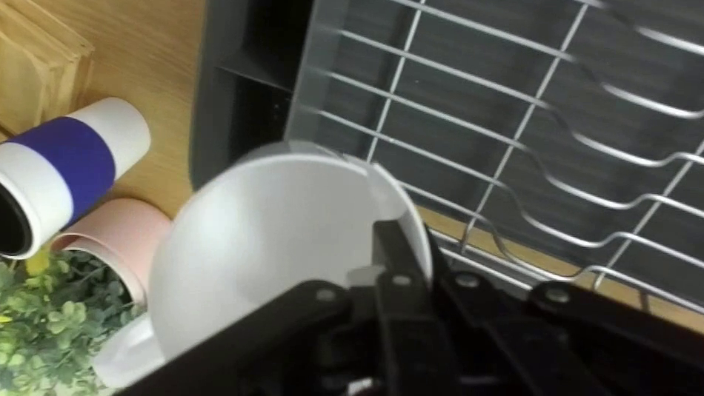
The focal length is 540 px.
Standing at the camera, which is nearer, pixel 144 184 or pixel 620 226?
pixel 620 226

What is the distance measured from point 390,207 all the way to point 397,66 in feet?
0.732

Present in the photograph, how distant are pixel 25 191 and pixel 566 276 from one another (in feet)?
1.375

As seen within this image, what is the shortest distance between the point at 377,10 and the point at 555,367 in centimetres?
31.2

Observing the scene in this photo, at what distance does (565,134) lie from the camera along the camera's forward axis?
374 millimetres

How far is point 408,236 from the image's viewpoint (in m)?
0.158

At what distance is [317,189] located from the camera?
18.9cm

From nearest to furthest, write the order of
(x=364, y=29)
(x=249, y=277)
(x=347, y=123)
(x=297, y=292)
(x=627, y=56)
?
(x=297, y=292) → (x=249, y=277) → (x=627, y=56) → (x=364, y=29) → (x=347, y=123)

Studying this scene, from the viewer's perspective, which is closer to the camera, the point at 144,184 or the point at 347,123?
the point at 347,123

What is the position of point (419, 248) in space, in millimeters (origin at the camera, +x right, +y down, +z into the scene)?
(18, 14, 149)

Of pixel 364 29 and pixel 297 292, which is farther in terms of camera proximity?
pixel 364 29

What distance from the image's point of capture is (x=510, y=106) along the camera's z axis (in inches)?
14.71

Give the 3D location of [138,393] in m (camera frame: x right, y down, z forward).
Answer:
(-0.035, 0.032, 0.088)

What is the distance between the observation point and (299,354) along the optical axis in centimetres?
11.1

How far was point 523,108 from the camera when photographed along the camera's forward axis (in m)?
0.372

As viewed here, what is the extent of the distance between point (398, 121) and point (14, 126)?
17.25 inches

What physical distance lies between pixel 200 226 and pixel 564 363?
5.05 inches

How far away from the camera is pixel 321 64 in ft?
1.071

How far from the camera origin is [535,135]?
1.244 ft

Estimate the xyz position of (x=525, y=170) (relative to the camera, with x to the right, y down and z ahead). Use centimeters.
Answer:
(12.1, -1.9, 39.4)

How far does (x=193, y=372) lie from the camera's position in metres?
0.093

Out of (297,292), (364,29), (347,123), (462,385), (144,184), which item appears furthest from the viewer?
(144,184)

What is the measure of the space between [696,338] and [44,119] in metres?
0.529
